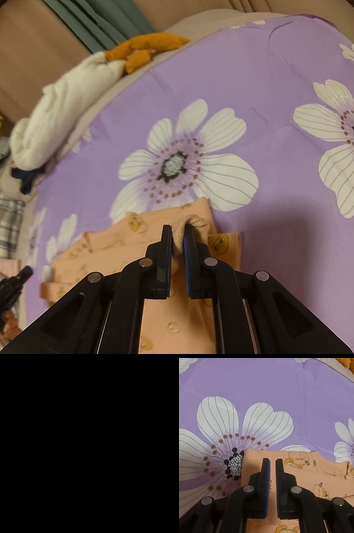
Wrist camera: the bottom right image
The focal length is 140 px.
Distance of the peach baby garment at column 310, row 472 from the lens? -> 22.1 cm.
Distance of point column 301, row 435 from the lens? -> 25.5 cm.
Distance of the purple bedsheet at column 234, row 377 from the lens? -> 24.3 cm.
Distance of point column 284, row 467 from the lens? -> 20.4 cm.
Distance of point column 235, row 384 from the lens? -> 23.7 cm.
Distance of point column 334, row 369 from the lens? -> 37.2 cm.
